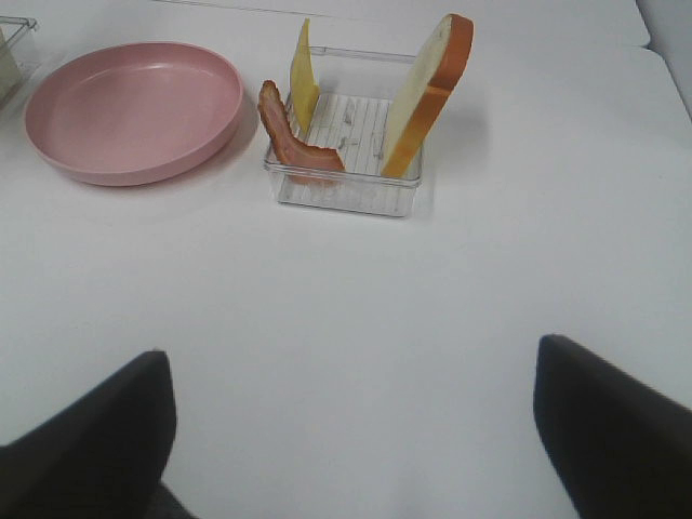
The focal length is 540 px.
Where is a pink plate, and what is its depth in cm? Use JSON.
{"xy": [133, 114], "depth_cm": 55.0}
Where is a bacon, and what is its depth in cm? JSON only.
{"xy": [292, 151], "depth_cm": 46.6}
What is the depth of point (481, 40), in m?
0.66
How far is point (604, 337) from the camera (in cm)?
40.0
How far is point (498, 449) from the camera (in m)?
0.35
